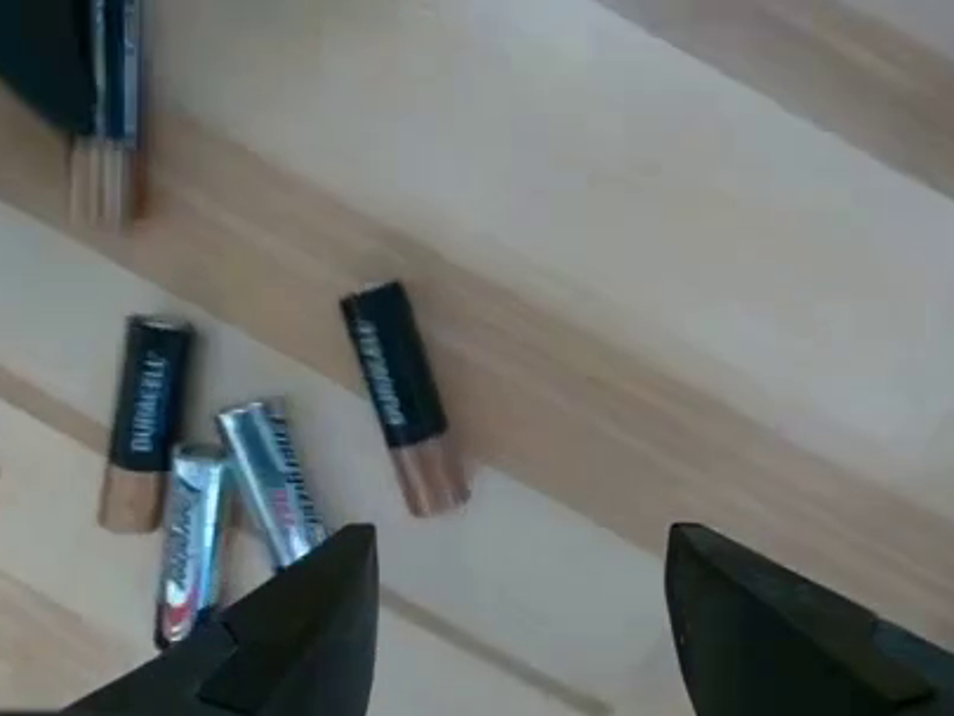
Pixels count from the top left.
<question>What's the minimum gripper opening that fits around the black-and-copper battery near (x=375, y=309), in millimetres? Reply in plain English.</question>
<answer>Edge to edge, the black-and-copper battery near (x=375, y=309) spans 14 millimetres.</answer>
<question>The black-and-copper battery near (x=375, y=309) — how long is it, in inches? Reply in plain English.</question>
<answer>The span of the black-and-copper battery near (x=375, y=309) along its longest direction is 1.9 inches.</answer>
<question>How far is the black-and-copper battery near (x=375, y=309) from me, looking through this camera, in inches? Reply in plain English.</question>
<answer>The estimated depth of the black-and-copper battery near (x=375, y=309) from the camera is 6.0 inches.</answer>
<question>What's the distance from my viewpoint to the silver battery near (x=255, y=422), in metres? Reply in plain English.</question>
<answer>From the viewpoint of this photo, the silver battery near (x=255, y=422) is 0.163 metres away.</answer>
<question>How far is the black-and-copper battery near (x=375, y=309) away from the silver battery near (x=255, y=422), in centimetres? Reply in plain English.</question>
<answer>As the crow flies, the black-and-copper battery near (x=375, y=309) to the silver battery near (x=255, y=422) is 3.6 centimetres.</answer>
